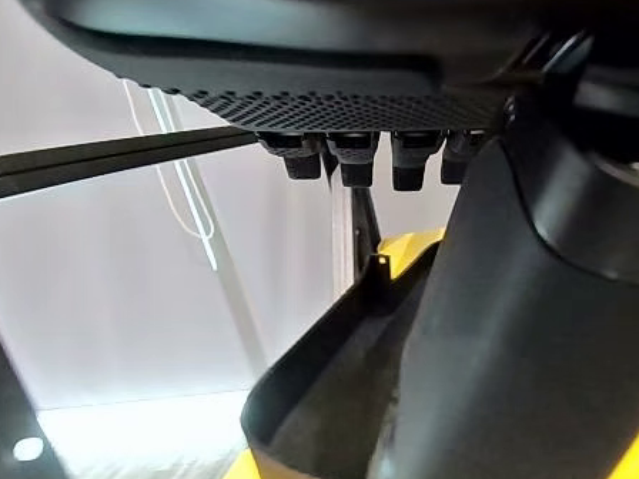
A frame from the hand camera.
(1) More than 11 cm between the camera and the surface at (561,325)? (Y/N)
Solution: N
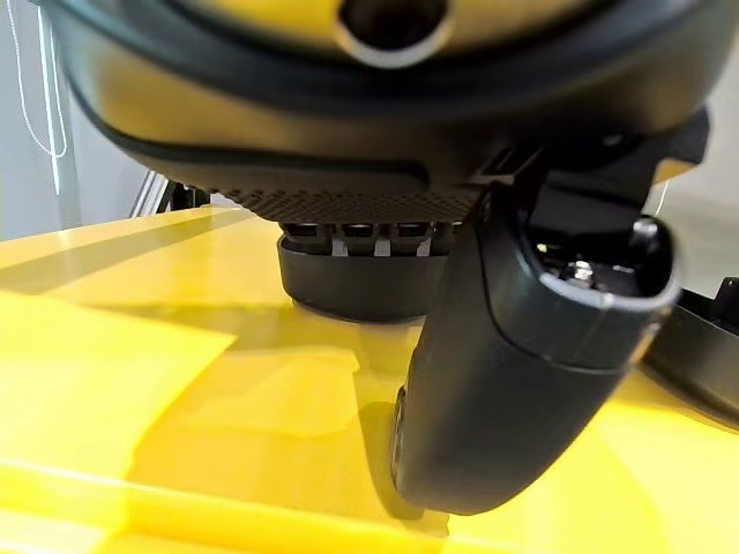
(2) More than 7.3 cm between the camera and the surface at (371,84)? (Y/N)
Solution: N
